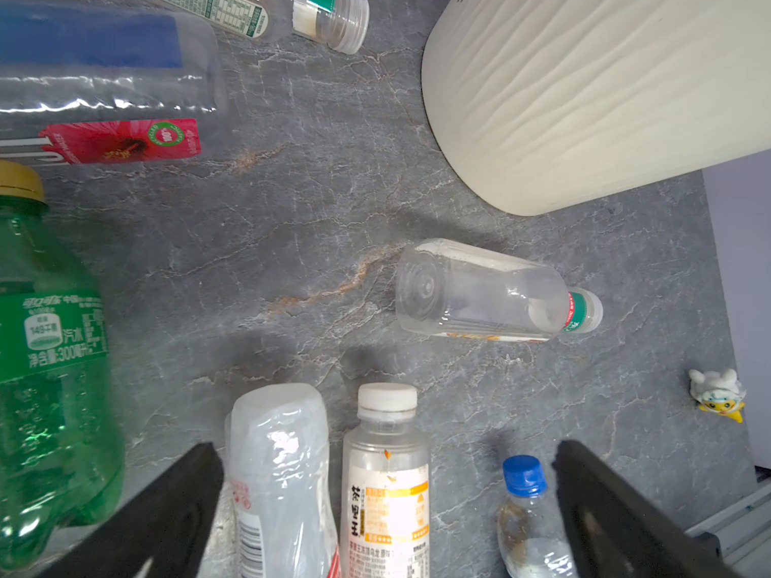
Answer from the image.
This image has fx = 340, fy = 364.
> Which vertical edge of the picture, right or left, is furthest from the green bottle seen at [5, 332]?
right
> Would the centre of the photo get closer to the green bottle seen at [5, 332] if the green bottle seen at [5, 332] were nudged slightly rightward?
yes
